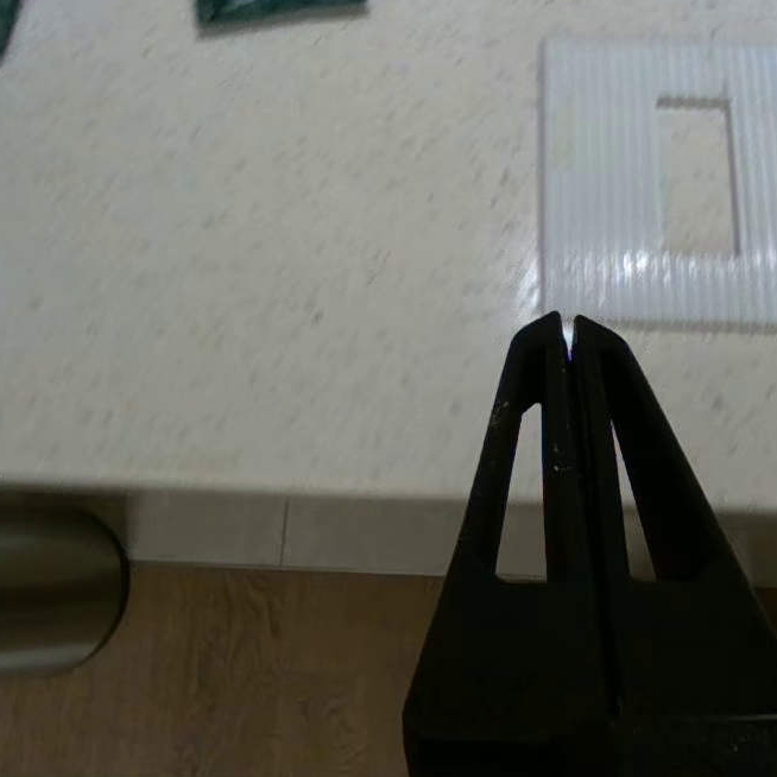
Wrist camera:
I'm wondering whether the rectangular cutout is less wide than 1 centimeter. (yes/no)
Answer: No.
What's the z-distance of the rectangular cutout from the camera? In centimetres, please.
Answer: 31 centimeters.
